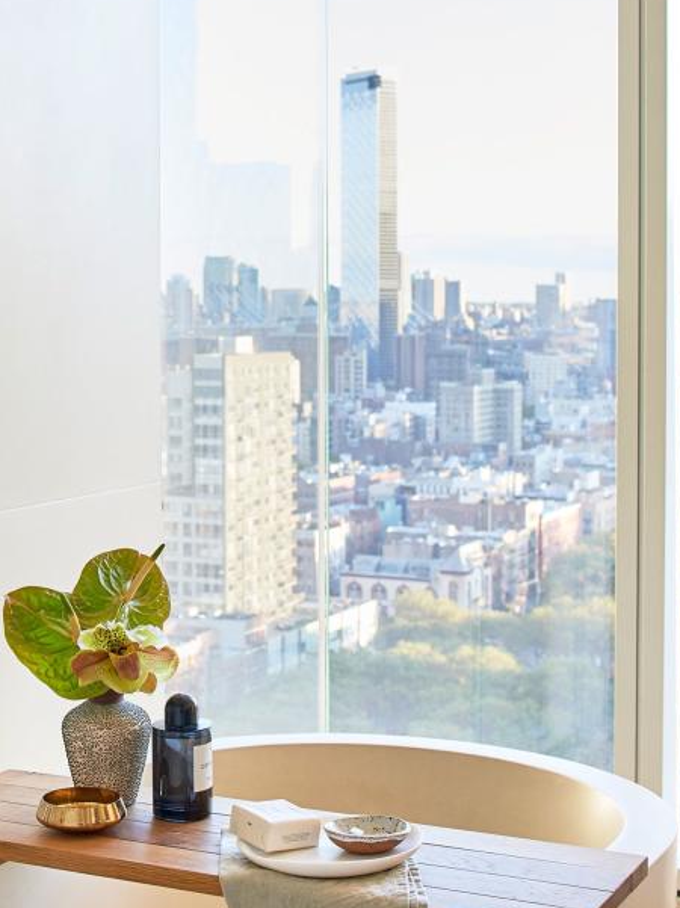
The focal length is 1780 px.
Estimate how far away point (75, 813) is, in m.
1.962
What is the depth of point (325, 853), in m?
1.788
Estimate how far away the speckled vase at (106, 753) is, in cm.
203.9
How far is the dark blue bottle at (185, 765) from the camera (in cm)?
200.6
